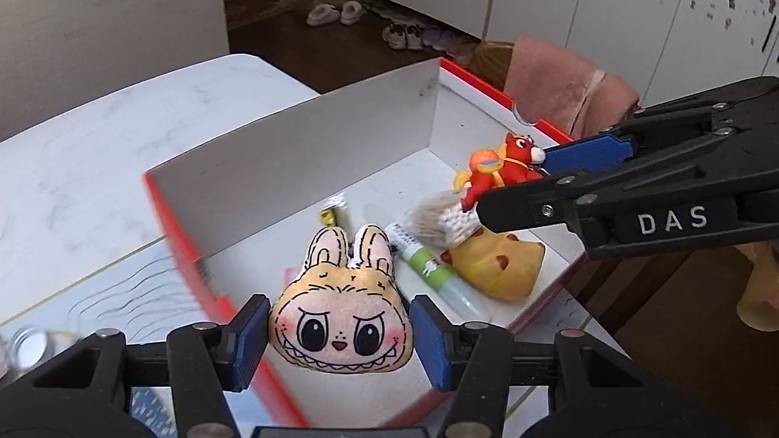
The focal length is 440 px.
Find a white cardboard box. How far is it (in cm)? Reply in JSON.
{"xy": [238, 203], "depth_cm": 33.4}
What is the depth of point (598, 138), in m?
0.171
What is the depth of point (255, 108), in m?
0.506
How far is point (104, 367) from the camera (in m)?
0.074
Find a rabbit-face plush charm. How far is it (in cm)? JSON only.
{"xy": [339, 318], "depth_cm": 14.0}
